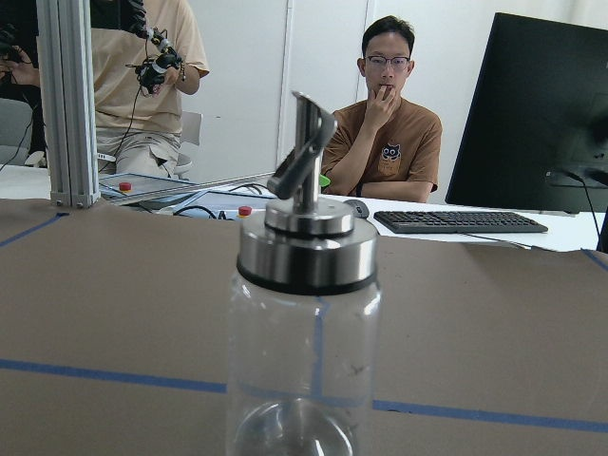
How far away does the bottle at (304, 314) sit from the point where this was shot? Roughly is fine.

Roughly 0.14 metres

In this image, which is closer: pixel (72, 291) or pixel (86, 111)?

Pixel (72, 291)

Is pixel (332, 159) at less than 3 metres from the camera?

Yes

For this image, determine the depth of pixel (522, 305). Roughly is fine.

Roughly 0.50 metres

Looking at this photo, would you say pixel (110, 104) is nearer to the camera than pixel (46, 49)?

No

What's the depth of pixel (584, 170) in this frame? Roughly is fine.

Roughly 0.80 metres

